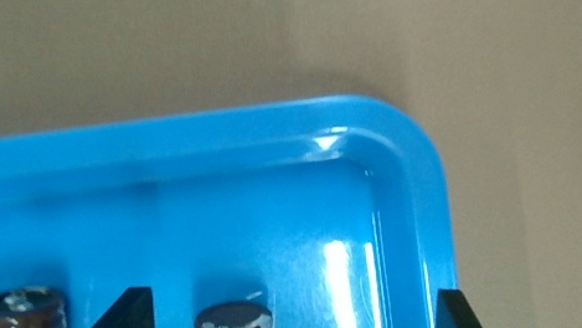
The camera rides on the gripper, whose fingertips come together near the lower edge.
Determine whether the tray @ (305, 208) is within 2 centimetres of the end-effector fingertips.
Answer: no
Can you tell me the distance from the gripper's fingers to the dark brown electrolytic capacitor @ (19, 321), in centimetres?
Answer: 9.8 centimetres
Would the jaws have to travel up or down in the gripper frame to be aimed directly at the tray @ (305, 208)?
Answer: up
